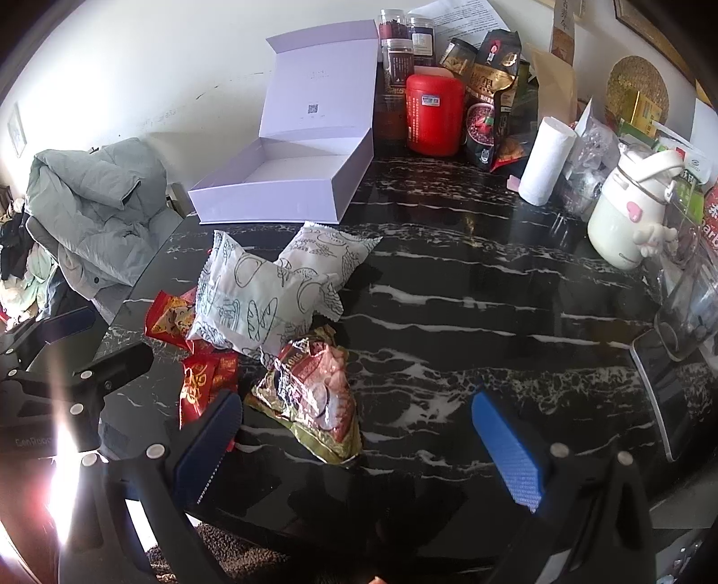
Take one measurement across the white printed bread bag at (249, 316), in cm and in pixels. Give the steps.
True span ≈ 6.5 cm
Edge pixels: (237, 352), (269, 261)
Span in the image = √((269 - 237)² + (352 - 261)²) = 96 px
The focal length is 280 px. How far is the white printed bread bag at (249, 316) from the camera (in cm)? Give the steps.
Distance from the camera = focal length × true span / span in the image = 280 × 6.5 / 96 = 19.0 cm
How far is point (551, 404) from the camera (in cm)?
16.5
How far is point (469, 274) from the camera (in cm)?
25.1
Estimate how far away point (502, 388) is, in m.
0.180
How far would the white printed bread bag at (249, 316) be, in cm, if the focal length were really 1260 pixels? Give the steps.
Distance from the camera = focal length × true span / span in the image = 1260 × 6.5 / 96 = 85.3 cm
